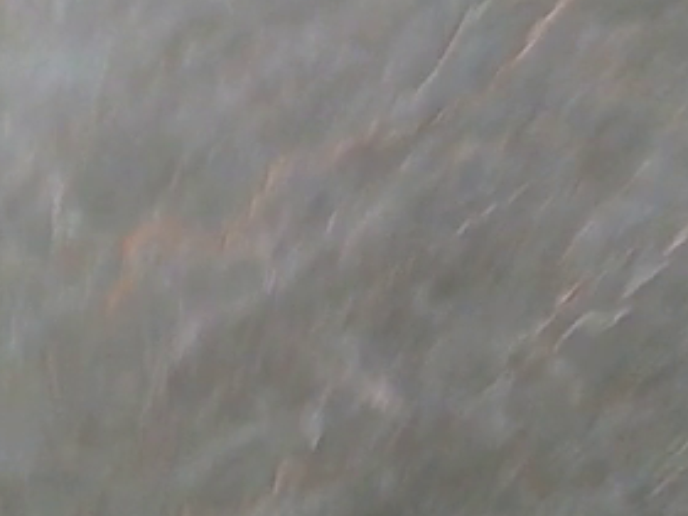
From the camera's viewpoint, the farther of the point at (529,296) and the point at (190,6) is the point at (190,6).
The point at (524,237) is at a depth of 0.262 metres.
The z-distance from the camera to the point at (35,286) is 0.258 metres.
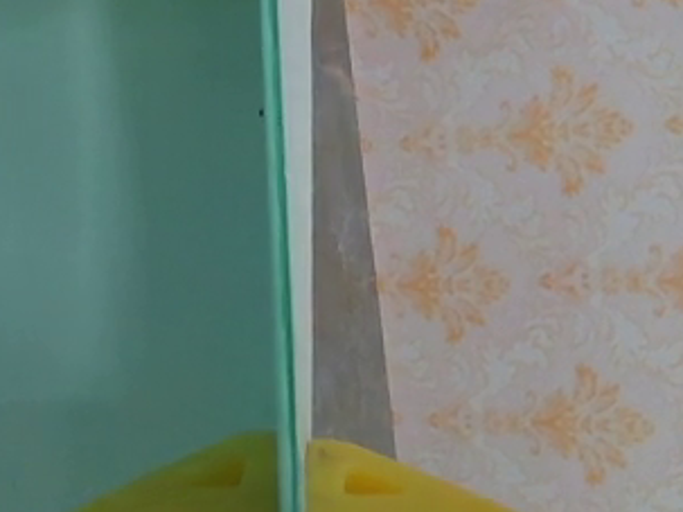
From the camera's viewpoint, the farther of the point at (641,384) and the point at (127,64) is the point at (641,384).
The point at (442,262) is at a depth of 0.446 metres.
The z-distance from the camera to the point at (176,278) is 0.170 metres.
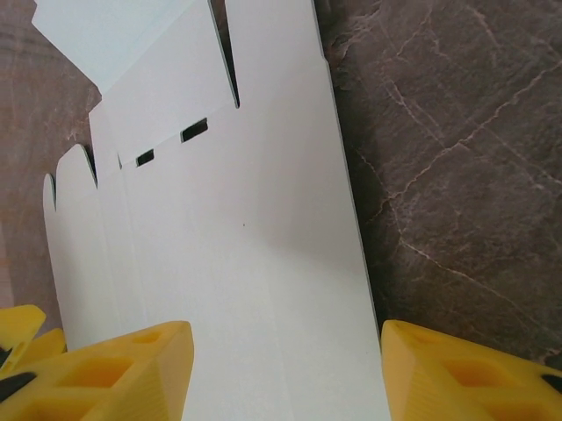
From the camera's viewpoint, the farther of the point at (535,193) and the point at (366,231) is the point at (366,231).
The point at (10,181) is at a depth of 0.387 metres.
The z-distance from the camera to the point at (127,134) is 0.191 metres.
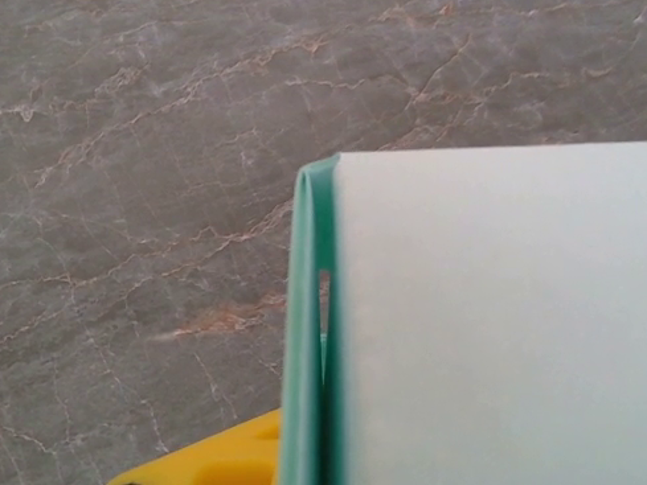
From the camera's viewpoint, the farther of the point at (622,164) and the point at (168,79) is the point at (168,79).
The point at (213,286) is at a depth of 0.194 metres.
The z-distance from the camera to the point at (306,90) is 0.228 metres.
